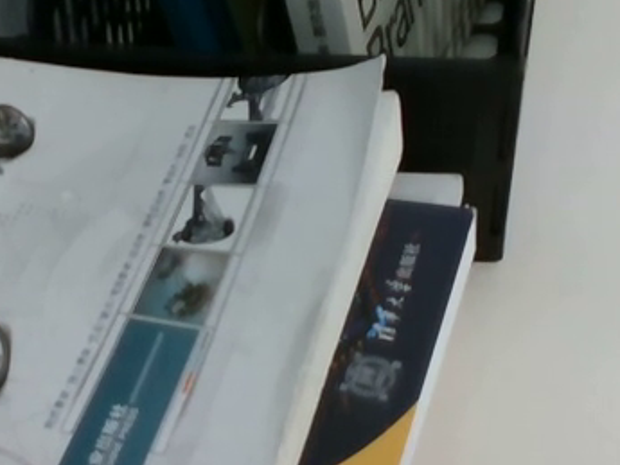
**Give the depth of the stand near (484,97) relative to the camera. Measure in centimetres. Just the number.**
35.1

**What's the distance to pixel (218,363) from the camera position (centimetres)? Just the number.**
27.5

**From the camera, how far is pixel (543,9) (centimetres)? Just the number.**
50.2

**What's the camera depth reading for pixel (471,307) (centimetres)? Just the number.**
39.5

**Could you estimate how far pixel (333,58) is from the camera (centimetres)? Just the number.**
34.4

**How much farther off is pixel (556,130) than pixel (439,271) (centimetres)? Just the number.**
14.1

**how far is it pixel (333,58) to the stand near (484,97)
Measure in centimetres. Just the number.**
4.9

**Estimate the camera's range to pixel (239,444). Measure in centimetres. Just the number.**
25.9

